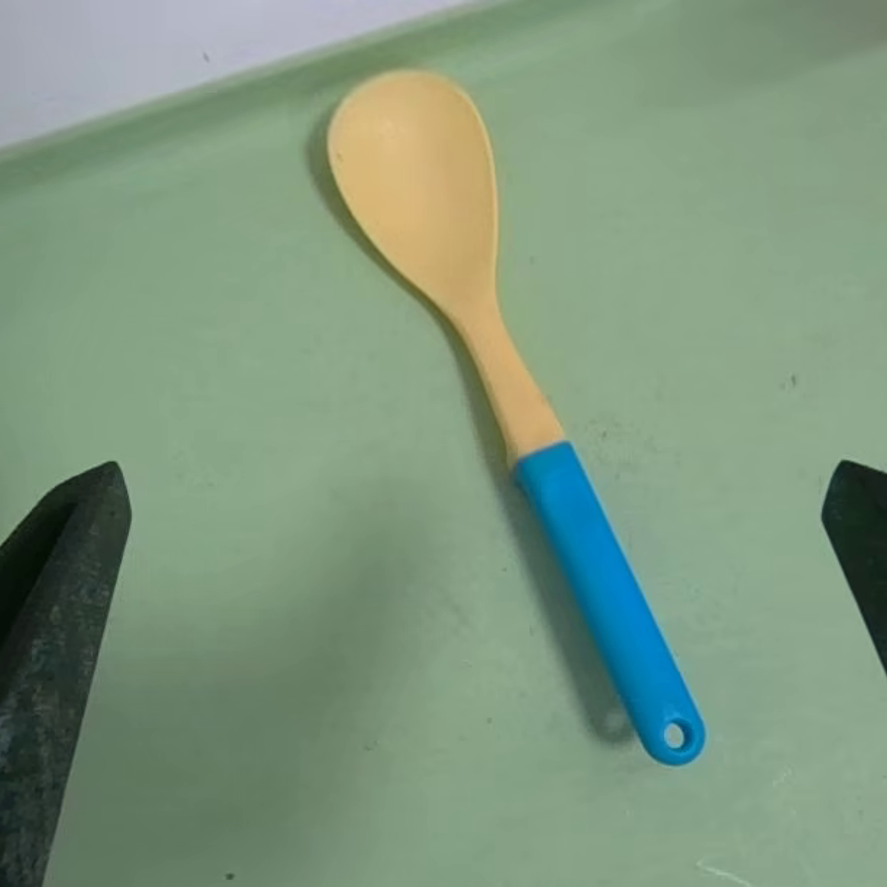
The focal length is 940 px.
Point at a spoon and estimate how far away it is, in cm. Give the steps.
Location: (512, 398)
Edges: (375, 76), (670, 764)
Apparent size = √((670 - 375)² + (764 - 76)²) = 749 px
Real size ≈ 18.5 cm
Depth = focal length × real size / apparent size = 940 × 18.5 / 749 = 23.2 cm
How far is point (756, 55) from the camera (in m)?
0.261
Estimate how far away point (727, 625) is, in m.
0.232
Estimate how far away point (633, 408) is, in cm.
24.0
